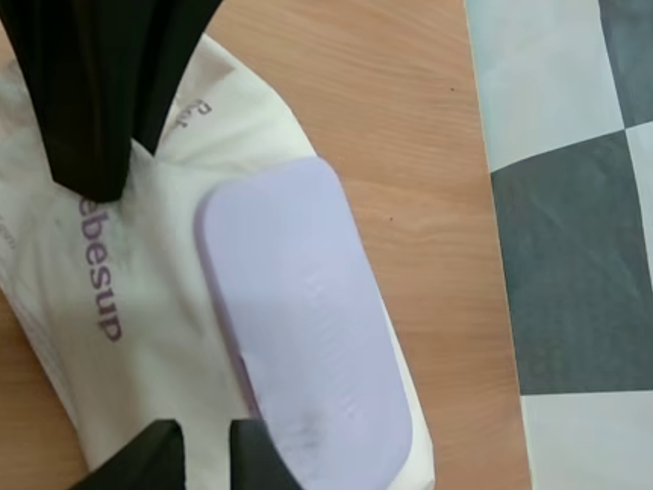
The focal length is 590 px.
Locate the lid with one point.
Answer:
[312,320]

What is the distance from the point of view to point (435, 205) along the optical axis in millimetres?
376

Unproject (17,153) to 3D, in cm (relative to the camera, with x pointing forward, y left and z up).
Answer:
(16.0, 8.7, 2.6)

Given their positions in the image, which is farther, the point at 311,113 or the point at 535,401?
the point at 535,401

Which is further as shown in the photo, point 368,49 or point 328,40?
point 368,49

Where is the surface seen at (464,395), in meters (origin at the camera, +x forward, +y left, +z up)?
(0.354, -0.082, -0.090)

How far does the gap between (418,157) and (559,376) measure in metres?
0.17

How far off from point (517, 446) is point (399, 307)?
13.2cm

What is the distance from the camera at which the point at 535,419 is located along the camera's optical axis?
1.259ft

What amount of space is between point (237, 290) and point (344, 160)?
18.5cm

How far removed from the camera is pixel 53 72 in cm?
13.7

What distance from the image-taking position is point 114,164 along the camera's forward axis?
0.14 meters

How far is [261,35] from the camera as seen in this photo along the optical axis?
0.31 metres

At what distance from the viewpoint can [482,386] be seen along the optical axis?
368 millimetres

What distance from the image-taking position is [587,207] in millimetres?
384

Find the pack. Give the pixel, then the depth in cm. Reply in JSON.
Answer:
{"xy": [135, 336], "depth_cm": 15.3}

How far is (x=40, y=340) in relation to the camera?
0.584 feet

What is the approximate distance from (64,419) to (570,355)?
302mm

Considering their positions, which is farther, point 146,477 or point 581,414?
point 581,414
